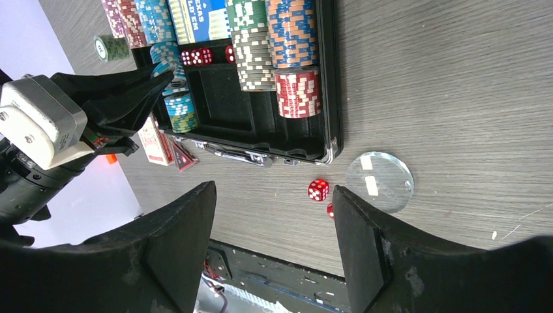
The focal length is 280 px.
Which is nearer in depth, the spot at pixel 101,246 or the spot at pixel 297,269? the spot at pixel 101,246
Please report the distance between the lens and the spot at pixel 358,203. I need it in centimeters. 11.1 centimetres
Compute the depth difference, the spot at pixel 171,32 minus the spot at pixel 404,283. I need it in centimeters. 26.0 centimetres
Give me the range from the camera to the spot at pixel 148,31. I need it in centimeters. 32.0 centimetres
What is the true 3D distance from the spot at pixel 148,31 to the spot at pixel 23,16 in centimeters? 53.4 centimetres
How far off is the spot at pixel 101,246 from the spot at pixel 404,283 in centimeters? 6.9 centimetres
what depth is the spot at pixel 23,16 at
I need it in centimeters. 61.7 centimetres
What is the true 3D distance from the spot at pixel 171,32 to the spot at pixel 297,269 in centimeters? 36.0 centimetres
